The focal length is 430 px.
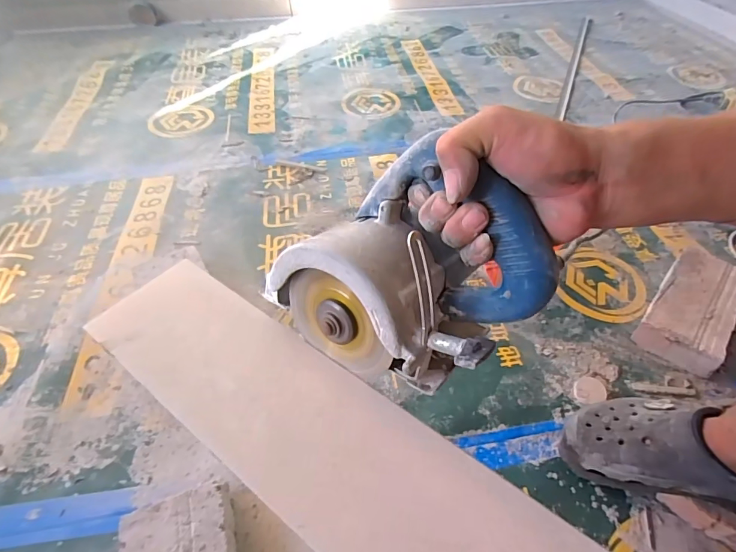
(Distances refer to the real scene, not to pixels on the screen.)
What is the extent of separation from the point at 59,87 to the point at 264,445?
1367 mm

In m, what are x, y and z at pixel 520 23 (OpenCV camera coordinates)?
(0.576, -0.950, 1.585)

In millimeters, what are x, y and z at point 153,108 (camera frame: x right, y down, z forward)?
(-551, -432, 1139)

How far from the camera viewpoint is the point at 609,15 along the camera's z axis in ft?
5.340

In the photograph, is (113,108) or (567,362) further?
(113,108)

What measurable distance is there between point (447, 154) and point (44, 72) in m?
1.531

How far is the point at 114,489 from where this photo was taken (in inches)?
20.42

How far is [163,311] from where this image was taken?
373 mm

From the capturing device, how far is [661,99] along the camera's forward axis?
112.3 cm

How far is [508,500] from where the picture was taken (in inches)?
10.33

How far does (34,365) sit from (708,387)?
0.949 meters

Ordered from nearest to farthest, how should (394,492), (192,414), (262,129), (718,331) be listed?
(394,492) < (192,414) < (718,331) < (262,129)

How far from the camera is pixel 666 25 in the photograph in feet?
5.152

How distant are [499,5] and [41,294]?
1858 millimetres

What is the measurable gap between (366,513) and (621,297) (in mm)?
605

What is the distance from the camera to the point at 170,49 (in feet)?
4.607

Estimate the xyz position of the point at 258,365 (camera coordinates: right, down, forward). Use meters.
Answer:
(-0.083, 0.068, 0.335)

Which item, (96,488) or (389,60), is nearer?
(96,488)

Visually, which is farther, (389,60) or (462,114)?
(389,60)

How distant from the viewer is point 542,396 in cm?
57.0

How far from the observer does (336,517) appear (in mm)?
259

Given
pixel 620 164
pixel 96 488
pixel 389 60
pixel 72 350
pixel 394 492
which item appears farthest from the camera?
pixel 389 60

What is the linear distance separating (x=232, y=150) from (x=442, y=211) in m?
0.854
